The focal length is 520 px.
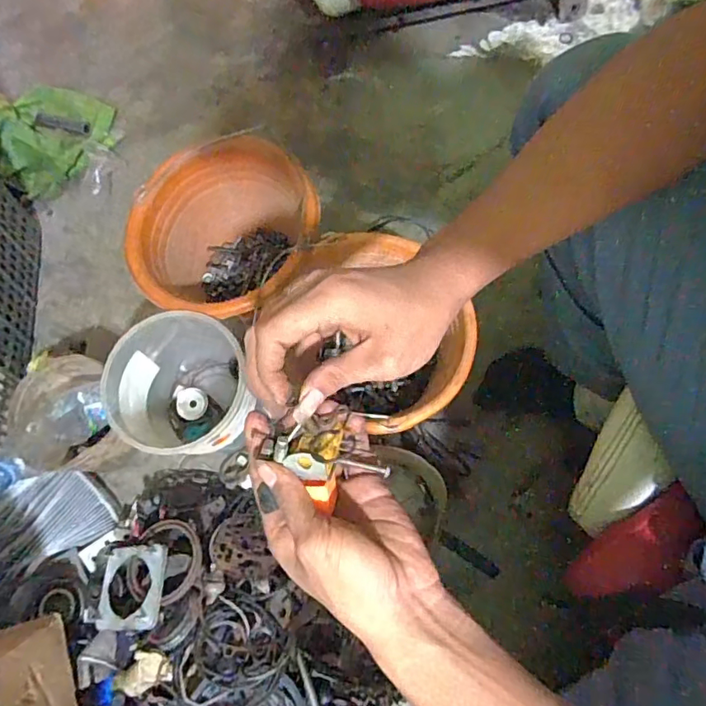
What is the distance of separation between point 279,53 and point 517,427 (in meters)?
0.774

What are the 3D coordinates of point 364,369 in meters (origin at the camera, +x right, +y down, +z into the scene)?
(0.007, 0.010, 0.312)

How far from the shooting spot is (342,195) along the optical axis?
0.853 m

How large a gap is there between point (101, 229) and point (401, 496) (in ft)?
2.076

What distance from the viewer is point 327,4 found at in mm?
829

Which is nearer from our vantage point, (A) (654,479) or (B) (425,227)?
(A) (654,479)

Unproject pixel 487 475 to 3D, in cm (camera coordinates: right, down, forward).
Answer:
(18.1, 16.6, 70.5)

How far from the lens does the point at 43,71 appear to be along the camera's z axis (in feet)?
3.179

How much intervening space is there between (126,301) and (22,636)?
1.528 feet

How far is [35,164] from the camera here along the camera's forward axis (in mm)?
856

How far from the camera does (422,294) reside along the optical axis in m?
0.316

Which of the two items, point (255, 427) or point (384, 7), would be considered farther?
point (384, 7)

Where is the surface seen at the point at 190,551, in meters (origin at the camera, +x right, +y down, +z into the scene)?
(-0.195, 0.238, 0.626)

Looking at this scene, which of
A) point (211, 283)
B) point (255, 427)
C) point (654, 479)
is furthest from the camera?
point (211, 283)

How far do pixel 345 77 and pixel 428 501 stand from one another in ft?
2.413

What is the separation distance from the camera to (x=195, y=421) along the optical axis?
0.737 meters

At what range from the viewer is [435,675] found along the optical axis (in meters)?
0.283

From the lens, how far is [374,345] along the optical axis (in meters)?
0.311

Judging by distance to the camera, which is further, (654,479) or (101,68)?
(101,68)

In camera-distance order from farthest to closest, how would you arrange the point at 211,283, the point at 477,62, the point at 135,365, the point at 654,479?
the point at 477,62 > the point at 211,283 > the point at 135,365 > the point at 654,479

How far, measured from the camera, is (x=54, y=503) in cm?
70.4

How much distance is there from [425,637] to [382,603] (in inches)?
1.23

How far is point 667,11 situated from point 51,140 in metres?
1.099
